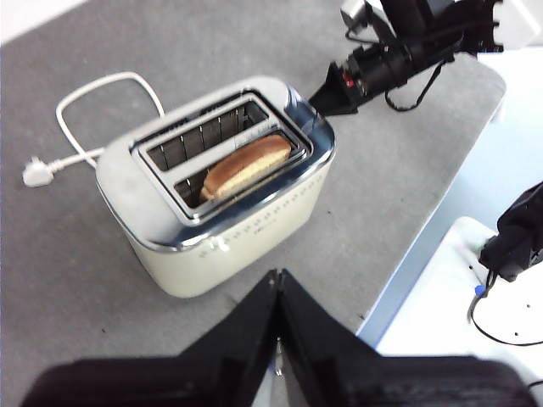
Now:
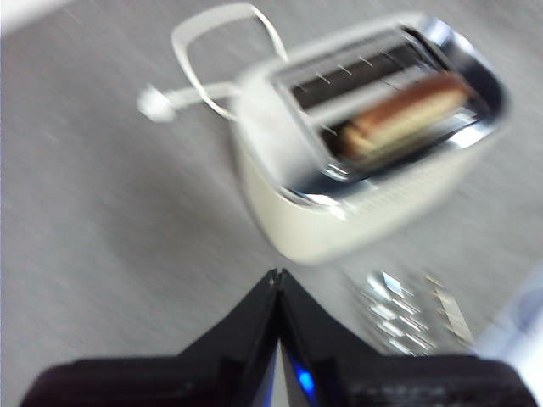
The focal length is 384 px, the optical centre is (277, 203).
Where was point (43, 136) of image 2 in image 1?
out of view
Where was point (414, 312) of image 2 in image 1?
hidden
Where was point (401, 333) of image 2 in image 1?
hidden
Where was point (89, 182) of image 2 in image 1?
out of view
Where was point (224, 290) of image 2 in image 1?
[116, 338]
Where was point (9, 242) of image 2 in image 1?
out of view
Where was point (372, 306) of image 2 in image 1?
hidden
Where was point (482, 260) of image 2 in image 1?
[347, 266]
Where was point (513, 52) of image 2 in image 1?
hidden
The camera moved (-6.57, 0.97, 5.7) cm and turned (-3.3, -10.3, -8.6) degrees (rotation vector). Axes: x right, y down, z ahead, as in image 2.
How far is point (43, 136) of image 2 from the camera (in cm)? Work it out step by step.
Same point in image 1: out of view, so can't triangulate
Depth by eye: about 54.2 cm
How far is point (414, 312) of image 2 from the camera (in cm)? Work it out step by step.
Same point in image 1: hidden, so can't triangulate
Depth by eye: about 44.8 cm
